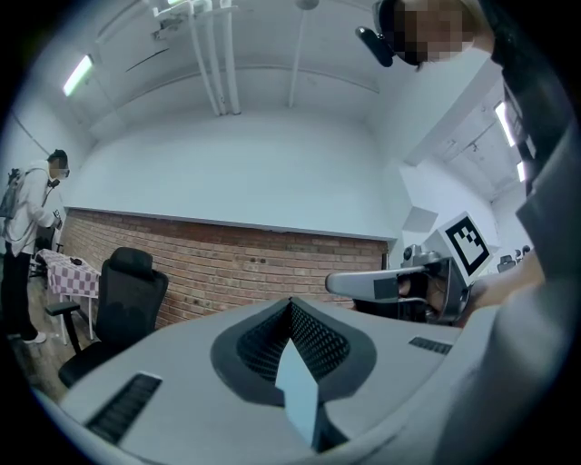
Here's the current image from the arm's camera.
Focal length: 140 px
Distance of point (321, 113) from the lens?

Approximately 1395 millimeters.

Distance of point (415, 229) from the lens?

Approximately 904 millimeters.

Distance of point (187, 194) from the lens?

Approximately 867 millimeters.

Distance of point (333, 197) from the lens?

Approximately 984 millimeters.

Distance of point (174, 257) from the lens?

Approximately 846 millimeters.

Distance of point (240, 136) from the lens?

Approximately 1104 millimeters.

